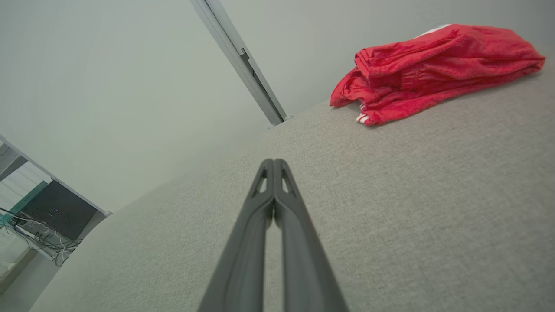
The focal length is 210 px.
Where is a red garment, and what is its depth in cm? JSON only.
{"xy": [463, 59], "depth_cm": 21.4}
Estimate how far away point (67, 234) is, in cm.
158.8
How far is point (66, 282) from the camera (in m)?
0.41
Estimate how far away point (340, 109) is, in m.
0.36
